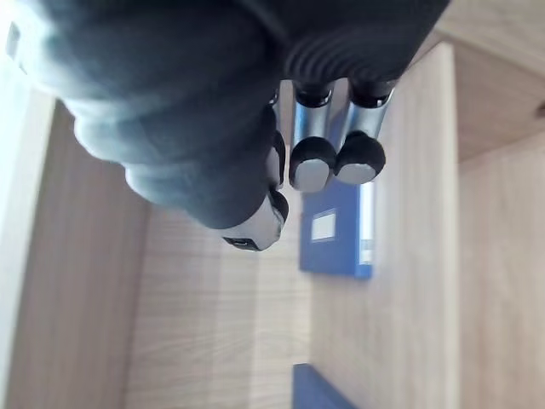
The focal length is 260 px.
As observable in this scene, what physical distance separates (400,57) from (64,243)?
26.2 cm

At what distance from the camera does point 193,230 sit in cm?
51.9

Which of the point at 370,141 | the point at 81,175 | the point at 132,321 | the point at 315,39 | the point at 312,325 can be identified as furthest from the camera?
the point at 312,325

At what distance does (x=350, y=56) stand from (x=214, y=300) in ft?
1.678

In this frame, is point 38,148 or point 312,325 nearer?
point 38,148

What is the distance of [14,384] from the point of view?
0.160 meters

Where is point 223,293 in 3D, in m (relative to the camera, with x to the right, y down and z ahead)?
(-0.084, 0.161, 0.521)

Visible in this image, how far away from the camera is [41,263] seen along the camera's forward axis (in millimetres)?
185

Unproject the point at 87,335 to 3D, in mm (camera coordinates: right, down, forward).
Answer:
(-192, 131, 275)

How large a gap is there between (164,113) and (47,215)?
199 millimetres

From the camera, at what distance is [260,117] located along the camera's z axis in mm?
63

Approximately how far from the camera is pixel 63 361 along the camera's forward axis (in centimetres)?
22.6

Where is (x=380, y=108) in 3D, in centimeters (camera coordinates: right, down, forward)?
(5.3, -4.8, 11.6)

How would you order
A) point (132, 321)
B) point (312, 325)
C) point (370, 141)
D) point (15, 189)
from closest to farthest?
point (370, 141), point (15, 189), point (132, 321), point (312, 325)

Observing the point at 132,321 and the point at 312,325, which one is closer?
the point at 132,321

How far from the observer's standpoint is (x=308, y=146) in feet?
0.393

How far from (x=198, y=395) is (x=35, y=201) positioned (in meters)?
0.467

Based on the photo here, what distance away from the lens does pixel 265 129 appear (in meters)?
0.068

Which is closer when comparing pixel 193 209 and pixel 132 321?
pixel 193 209

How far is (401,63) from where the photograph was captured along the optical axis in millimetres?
76

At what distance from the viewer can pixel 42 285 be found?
18.8 centimetres

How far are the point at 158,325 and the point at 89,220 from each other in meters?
0.295

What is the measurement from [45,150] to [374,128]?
214mm
